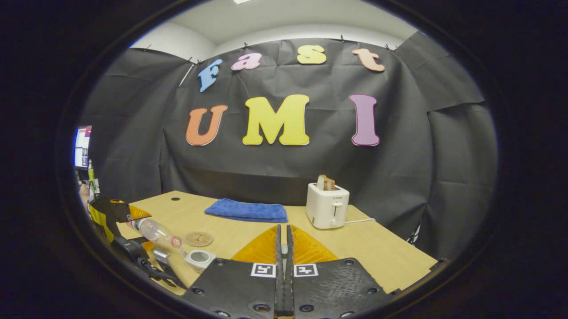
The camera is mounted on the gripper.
<question>Find a white toaster. Give the pixel, then the depth in mm.</question>
<answer>(x=327, y=206), 436 millimetres</answer>
<question>Tell me the distance from the viewpoint to point (x=190, y=82).</question>
<answer>Somewhere near 922 millimetres.</answer>
<question>Find the real distance, not the image one, between point (x=235, y=192) and point (x=334, y=86).</question>
<answer>I'd say 872 millimetres.</answer>
<question>Any table in view?</question>
<answer>Yes.</answer>
